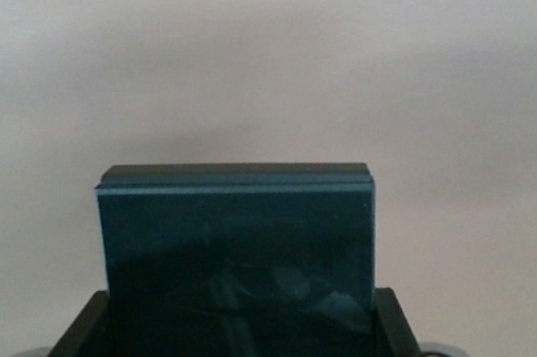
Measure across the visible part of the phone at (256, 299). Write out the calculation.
True size ≈ 6.7 cm
Endpoints: (110, 299), (373, 299)
Apparent size = 373 − 110 = 263 px
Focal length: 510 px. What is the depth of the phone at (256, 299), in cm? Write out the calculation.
Depth = focal length × true size ÷ apparent size = 510 × 6.7 ÷ 263 = 13.0 cm
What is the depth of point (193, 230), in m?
0.126
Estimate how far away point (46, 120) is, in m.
0.279
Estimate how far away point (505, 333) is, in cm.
31.8
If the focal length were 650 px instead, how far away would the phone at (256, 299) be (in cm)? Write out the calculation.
Depth = focal length × true size ÷ apparent size = 650 × 6.7 ÷ 263 = 16.6 cm
